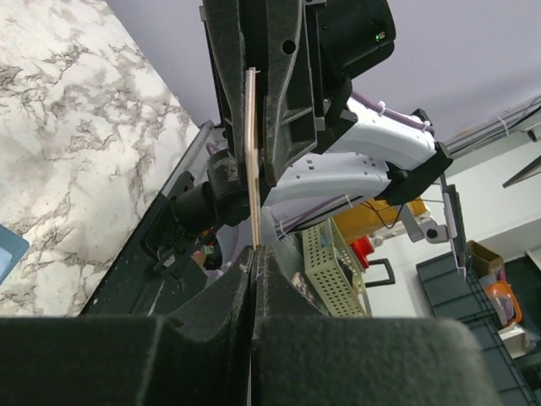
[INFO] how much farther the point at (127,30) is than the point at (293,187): 189 mm
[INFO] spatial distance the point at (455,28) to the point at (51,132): 647 mm
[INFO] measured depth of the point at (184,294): 468 mm
